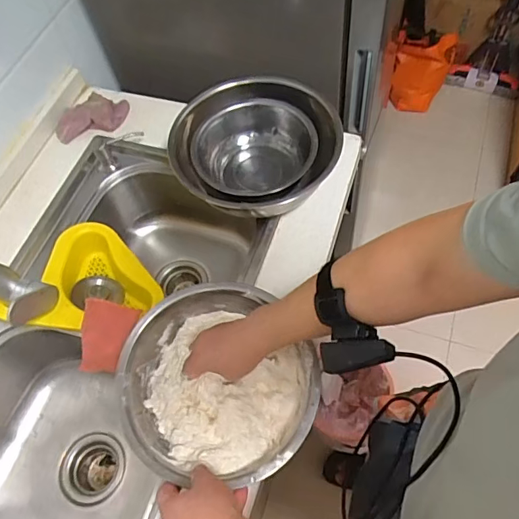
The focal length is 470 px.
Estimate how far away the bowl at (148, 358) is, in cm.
58.5
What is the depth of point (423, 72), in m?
1.747
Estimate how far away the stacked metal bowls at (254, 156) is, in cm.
77.0
